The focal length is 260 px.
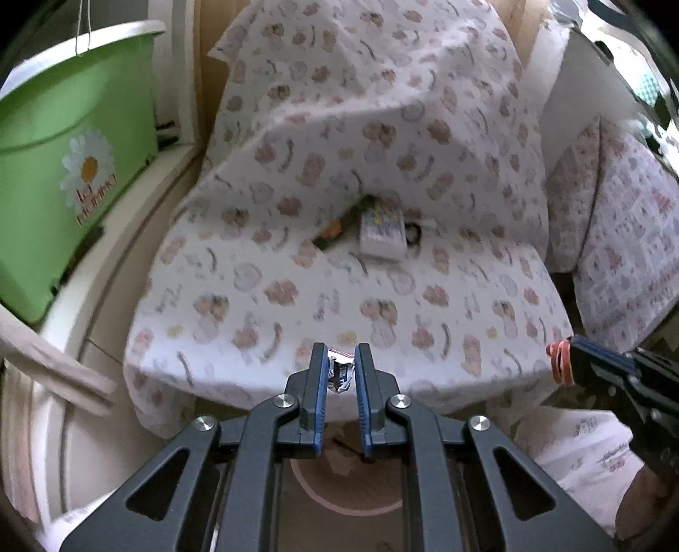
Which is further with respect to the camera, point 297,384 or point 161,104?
point 161,104

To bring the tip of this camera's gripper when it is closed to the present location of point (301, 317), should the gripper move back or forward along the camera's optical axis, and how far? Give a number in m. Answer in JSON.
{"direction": "forward", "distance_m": 0.113}

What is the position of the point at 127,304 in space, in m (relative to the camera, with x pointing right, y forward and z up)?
(-0.297, 0.281, -0.030)

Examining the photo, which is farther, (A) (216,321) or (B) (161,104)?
(B) (161,104)

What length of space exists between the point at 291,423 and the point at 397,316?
19.9cm

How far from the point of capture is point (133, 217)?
0.907ft

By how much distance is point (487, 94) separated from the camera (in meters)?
0.258

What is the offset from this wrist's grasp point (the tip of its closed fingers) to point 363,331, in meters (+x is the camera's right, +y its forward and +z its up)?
(0.025, 0.113, -0.011)

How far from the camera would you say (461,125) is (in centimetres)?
25.6

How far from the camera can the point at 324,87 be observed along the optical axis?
0.295 metres

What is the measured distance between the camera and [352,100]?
0.920 ft

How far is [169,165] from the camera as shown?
35.6cm

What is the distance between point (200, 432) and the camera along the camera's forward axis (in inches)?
2.34

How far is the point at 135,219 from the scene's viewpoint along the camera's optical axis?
28.1cm

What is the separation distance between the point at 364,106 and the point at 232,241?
0.220m

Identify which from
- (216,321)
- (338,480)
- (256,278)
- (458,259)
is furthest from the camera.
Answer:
(338,480)

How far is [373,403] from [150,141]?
0.523m

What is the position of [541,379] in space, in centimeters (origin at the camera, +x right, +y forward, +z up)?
(33.6, 31.0, -15.9)

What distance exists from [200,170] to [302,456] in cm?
55.5

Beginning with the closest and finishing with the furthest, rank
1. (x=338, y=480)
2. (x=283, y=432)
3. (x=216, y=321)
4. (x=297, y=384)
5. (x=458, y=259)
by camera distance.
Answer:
(x=283, y=432), (x=297, y=384), (x=216, y=321), (x=458, y=259), (x=338, y=480)

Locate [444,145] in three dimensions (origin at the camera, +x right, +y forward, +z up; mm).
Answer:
(128, 262, 164)

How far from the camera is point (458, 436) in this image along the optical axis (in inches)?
2.49

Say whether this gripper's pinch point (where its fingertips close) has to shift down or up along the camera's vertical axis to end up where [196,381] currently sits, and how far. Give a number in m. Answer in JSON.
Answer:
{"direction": "down", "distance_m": 0.051}

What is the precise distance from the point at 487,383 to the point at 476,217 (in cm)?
24.4

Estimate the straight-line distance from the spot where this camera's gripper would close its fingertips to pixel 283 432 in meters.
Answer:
0.064

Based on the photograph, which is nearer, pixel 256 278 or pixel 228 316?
pixel 228 316

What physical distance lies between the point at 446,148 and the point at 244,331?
0.301 metres
